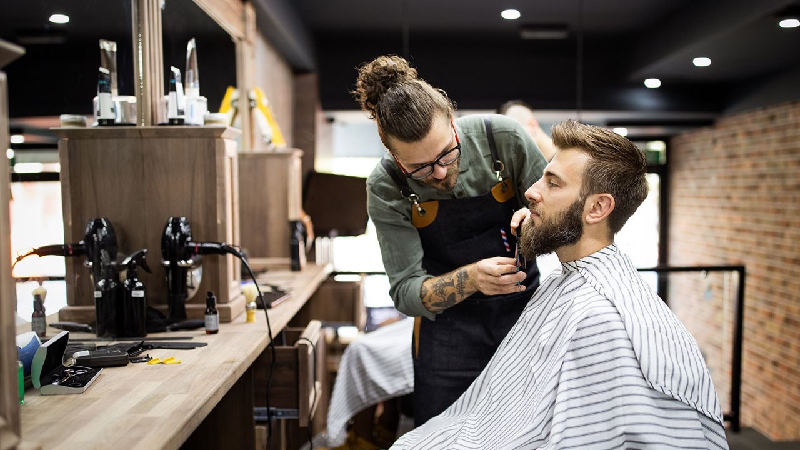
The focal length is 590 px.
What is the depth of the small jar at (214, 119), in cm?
193.5
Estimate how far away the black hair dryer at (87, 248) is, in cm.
169.8
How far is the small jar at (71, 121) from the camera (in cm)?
174.8
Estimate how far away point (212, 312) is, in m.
1.759
